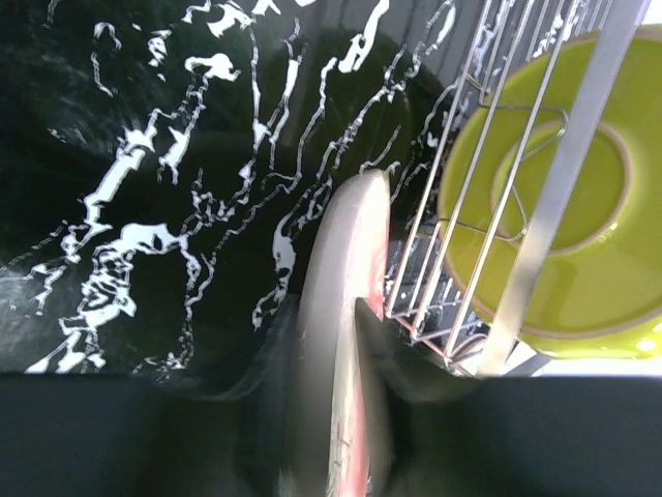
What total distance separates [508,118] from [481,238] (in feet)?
0.258

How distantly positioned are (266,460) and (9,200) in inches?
4.98

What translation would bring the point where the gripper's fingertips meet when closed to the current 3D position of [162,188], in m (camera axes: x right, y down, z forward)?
(-0.069, -0.046, 0.018)

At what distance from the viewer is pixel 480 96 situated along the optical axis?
0.334 meters

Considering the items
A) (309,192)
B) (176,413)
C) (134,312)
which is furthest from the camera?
(309,192)

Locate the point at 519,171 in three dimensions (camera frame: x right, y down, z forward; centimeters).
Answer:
(11.3, -4.9, 24.3)

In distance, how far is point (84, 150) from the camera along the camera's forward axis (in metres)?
0.142

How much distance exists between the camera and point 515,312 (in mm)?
220

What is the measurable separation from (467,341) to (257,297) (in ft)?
0.916

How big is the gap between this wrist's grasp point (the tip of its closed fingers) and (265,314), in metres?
0.098

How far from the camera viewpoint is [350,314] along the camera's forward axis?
0.426 feet

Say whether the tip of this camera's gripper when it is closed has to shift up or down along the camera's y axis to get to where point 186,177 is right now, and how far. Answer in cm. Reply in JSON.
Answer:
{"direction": "up", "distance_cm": 5.1}

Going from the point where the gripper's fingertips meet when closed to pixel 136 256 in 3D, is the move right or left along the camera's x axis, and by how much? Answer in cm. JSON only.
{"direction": "left", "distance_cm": 8.1}

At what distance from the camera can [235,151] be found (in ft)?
0.609

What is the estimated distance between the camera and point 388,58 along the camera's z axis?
0.238m

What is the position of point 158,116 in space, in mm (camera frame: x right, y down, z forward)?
(-68, -53, 156)

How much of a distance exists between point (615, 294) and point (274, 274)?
0.177 meters

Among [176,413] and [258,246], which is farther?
[258,246]

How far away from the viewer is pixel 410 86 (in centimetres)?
26.2

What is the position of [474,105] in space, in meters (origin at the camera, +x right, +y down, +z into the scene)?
(0.117, -0.121, 0.330)

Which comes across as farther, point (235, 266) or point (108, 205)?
point (235, 266)

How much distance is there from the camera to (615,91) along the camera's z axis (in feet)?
0.669

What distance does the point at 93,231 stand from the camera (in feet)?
0.503

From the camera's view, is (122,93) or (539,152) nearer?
(122,93)

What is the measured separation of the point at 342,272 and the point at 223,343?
0.119 m

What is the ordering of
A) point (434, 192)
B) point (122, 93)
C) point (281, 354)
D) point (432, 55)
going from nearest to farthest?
point (281, 354) < point (122, 93) < point (432, 55) < point (434, 192)

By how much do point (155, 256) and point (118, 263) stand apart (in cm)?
1.6
